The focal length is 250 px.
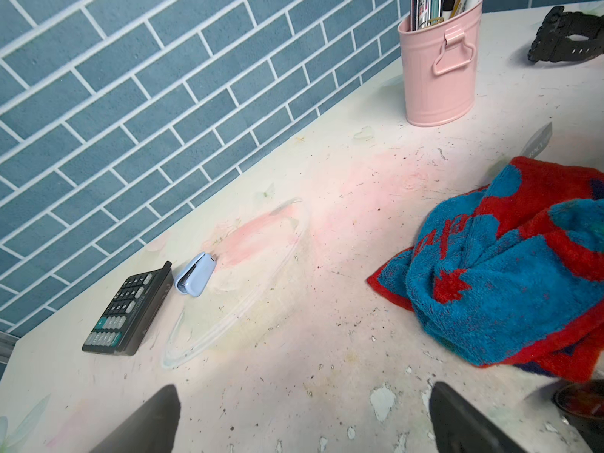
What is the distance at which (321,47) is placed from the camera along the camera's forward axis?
53.6 centimetres

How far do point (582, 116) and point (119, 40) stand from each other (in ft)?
1.977

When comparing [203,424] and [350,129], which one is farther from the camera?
[350,129]

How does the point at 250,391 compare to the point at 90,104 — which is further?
the point at 90,104

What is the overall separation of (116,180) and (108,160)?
3.4 centimetres

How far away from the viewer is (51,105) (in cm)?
38.8

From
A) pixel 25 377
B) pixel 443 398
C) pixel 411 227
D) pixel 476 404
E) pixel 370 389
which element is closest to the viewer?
pixel 443 398

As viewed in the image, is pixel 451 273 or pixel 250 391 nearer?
pixel 451 273

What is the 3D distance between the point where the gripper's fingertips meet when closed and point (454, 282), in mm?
142

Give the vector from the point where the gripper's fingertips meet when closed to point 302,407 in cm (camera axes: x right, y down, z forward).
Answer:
(-0.1, 8.5, 11.1)

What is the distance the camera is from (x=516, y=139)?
297mm

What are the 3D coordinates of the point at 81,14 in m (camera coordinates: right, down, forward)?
(-0.299, -0.269, 0.366)

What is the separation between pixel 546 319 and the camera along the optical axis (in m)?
0.151

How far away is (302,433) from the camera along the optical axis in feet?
0.625

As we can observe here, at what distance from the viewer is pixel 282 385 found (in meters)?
0.220

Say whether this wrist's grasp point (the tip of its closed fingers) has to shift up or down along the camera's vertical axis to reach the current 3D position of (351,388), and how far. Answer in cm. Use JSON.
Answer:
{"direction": "down", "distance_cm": 6.7}

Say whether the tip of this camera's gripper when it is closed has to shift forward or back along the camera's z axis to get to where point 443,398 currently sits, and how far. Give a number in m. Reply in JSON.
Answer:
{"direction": "back", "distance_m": 0.018}

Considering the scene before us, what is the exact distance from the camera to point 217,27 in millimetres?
443

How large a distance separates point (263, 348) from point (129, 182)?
40.2 cm

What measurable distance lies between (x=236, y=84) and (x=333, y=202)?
1.006 ft

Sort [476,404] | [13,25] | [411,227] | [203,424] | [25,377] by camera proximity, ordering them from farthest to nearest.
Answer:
[25,377] → [13,25] → [411,227] → [203,424] → [476,404]

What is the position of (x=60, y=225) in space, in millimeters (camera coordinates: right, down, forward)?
(-427, -1, 452)

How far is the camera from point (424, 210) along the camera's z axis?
0.924 feet

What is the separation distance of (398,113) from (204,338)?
1.396 ft

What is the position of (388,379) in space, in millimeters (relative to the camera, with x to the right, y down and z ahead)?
(68, 113, 192)

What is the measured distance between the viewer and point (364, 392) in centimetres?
19.3

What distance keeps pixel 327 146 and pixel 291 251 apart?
21.8 centimetres
